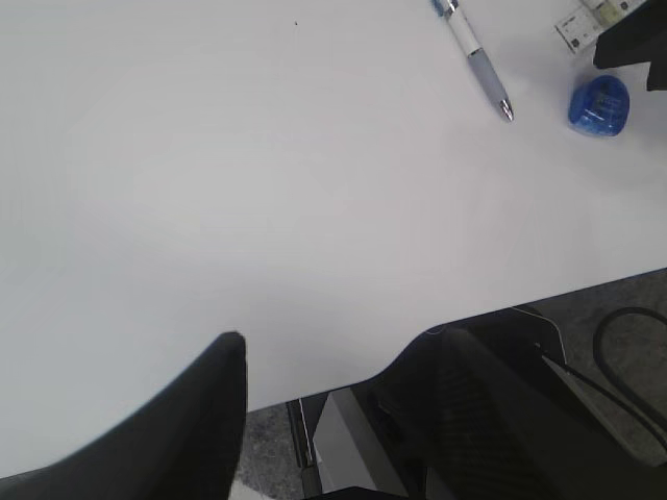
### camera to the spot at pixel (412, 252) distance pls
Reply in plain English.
Maybe 36.0 centimeters.

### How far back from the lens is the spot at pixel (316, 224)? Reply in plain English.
I'd say 35.2 centimeters.

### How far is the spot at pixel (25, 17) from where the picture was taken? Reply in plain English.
33.3 centimeters from the camera.

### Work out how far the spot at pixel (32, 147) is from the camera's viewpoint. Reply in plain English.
Somewhere near 33.0 centimeters.

